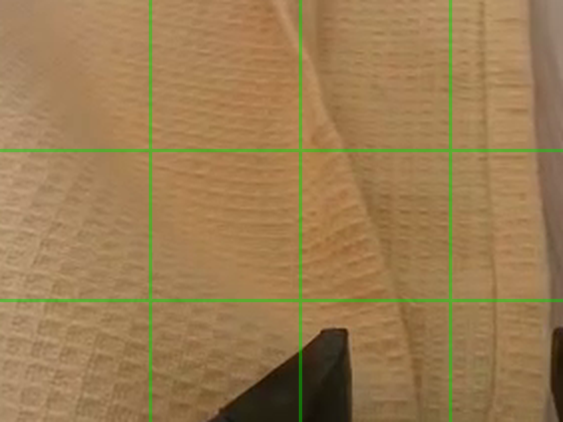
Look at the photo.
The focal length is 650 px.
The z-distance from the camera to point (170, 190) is 147 millimetres.
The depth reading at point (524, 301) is 127 millimetres.
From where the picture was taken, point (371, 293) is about 131 millimetres away.
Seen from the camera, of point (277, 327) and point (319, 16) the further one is point (319, 16).
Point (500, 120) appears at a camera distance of 149 millimetres.
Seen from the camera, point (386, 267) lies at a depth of 135 millimetres.
